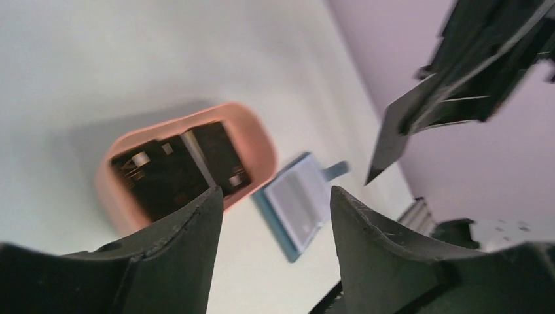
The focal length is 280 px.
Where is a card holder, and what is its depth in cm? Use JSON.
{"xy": [294, 203], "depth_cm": 38.6}
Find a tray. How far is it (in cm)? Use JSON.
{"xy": [257, 140], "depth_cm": 35.3}
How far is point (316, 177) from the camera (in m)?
0.44
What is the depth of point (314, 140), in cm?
49.9
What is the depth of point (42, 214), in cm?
20.3
